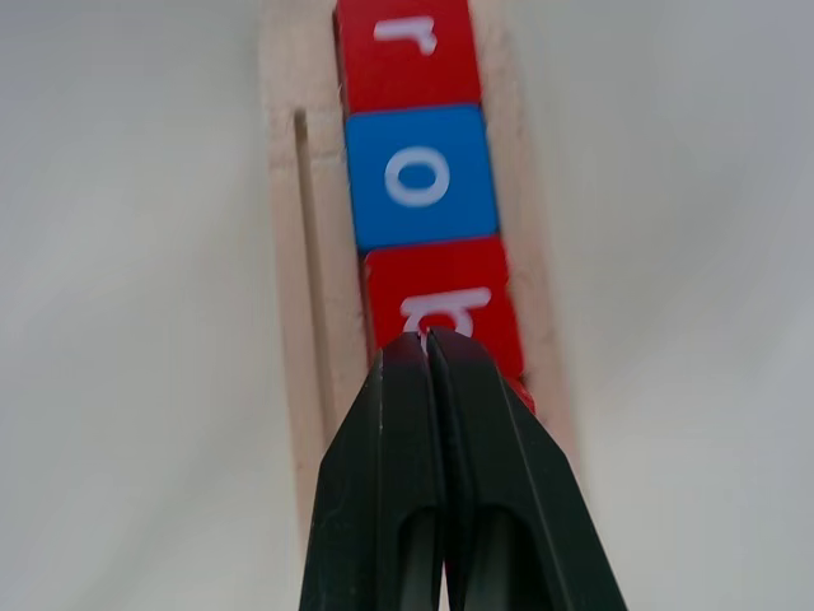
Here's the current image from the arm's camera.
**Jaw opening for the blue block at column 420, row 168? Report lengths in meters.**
0.031 m

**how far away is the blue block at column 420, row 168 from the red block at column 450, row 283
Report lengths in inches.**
1.0 in

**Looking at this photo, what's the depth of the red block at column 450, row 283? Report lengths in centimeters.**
10.7 cm

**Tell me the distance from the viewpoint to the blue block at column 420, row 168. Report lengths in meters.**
0.111 m

